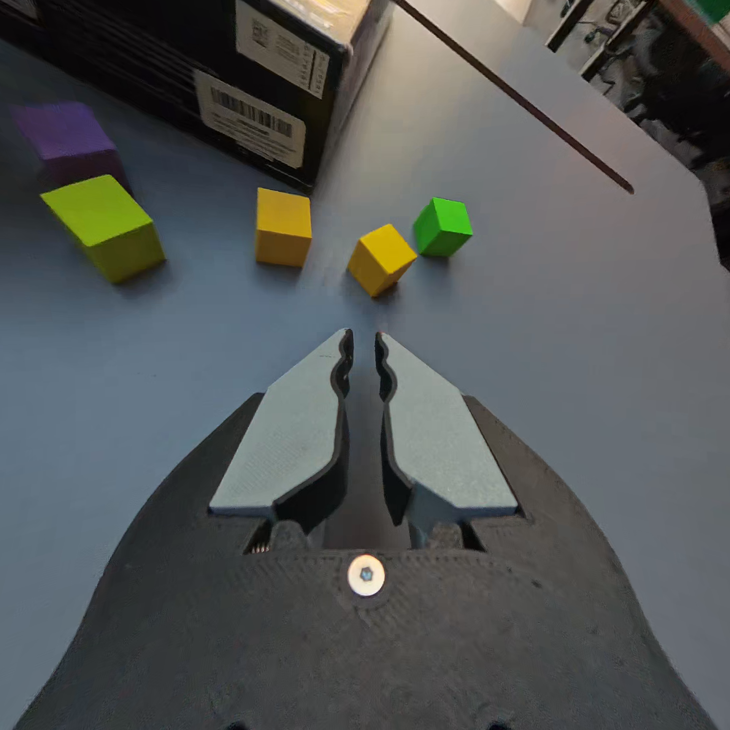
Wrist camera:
Of the spot at (389, 20) and the spot at (5, 696), the one farther from the camera is the spot at (389, 20).
Relative to the spot at (396, 116), the spot at (700, 234) is further back by 15.4cm.
The spot at (567, 80) lies at roughly 39.1cm from the camera.
In this image, the depth of the spot at (728, 545) is roughly 22.7cm.
